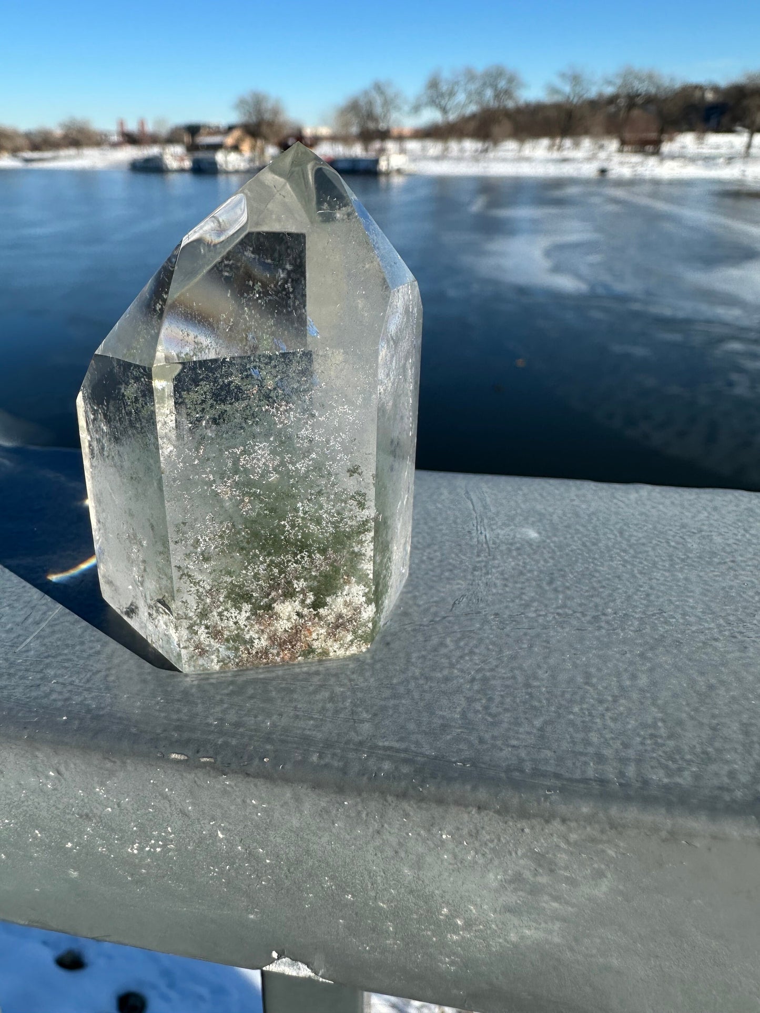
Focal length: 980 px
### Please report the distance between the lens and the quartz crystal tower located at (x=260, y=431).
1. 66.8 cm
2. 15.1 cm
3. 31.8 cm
2

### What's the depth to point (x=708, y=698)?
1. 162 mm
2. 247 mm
1

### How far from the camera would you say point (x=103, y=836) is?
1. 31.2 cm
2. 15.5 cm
2

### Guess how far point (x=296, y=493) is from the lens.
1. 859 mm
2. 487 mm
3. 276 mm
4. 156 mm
4

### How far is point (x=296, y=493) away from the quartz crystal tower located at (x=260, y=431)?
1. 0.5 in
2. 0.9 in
1

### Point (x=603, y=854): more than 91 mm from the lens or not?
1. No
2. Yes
2

